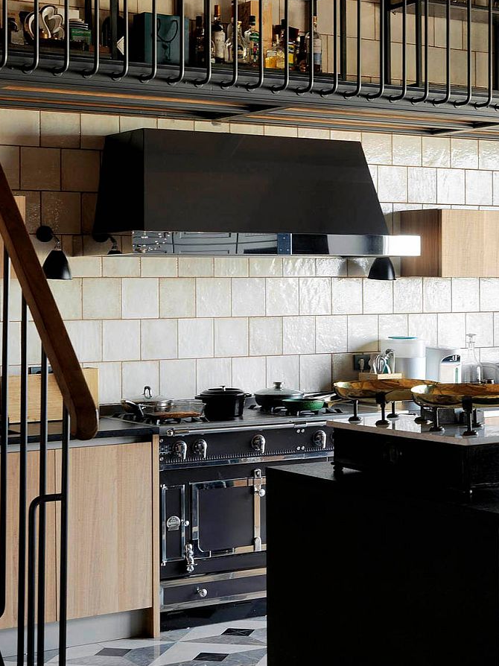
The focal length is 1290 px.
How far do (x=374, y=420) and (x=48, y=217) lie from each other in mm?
1989

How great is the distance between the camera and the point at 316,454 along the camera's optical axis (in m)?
6.40

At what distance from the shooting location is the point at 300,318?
731 centimetres

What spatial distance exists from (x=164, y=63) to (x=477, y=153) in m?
2.64

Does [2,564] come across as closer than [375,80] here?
Yes

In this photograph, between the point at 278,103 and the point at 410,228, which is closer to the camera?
the point at 278,103

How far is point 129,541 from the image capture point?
5910 millimetres

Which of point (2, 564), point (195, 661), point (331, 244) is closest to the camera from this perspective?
point (2, 564)

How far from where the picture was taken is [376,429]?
4077 mm

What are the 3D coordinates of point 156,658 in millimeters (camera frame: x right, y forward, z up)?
(-400, 5675, -1415)

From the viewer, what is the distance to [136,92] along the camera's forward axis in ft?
18.5

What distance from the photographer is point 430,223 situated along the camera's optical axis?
24.2 ft

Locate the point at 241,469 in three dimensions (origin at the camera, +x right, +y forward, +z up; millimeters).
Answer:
(-36, 6253, -659)

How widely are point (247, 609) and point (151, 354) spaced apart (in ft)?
4.63

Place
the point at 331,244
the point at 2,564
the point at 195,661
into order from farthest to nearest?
1. the point at 331,244
2. the point at 195,661
3. the point at 2,564

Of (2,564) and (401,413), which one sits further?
(401,413)

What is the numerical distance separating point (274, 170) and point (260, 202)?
0.70ft

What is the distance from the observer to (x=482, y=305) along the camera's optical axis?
7.99 m

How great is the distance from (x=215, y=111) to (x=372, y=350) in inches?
74.1

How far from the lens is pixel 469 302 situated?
793 centimetres

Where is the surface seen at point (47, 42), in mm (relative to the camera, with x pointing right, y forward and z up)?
(-968, 6198, 1396)

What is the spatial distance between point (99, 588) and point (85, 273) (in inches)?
64.8

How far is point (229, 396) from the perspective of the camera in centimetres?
633
